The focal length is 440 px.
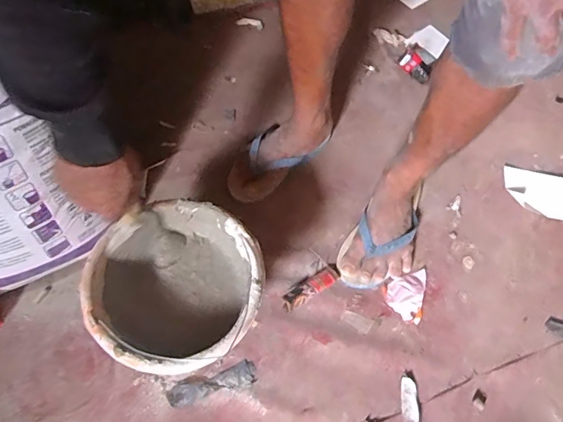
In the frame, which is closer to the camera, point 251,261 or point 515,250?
point 251,261

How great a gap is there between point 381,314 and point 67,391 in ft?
1.676

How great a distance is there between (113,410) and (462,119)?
66.7cm

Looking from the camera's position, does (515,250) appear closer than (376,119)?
Yes

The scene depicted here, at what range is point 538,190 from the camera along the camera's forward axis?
34.46 inches

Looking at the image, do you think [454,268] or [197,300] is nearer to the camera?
[197,300]

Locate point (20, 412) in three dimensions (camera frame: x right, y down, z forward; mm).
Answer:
(-384, 297, 653)

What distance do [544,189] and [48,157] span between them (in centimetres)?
88.3

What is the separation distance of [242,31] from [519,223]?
789 millimetres

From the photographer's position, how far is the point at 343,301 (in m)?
0.765

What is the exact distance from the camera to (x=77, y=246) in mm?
737

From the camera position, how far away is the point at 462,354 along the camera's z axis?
2.370 feet

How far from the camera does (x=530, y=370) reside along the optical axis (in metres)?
0.708

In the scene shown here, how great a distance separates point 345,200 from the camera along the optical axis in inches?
34.84

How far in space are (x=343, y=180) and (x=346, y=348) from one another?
34.3 centimetres

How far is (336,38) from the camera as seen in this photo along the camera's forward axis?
0.705 metres

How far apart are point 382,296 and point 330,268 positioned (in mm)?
103

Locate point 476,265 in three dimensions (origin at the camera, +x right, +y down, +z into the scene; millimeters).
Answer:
(356, 99, 809)

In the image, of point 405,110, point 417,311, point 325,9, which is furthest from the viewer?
point 405,110

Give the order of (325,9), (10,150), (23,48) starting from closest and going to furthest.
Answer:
(23,48) < (10,150) < (325,9)

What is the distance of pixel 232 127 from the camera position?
978 mm

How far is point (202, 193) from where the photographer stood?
0.902 metres

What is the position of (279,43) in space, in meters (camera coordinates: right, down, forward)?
(-0.005, -0.411, 1.086)
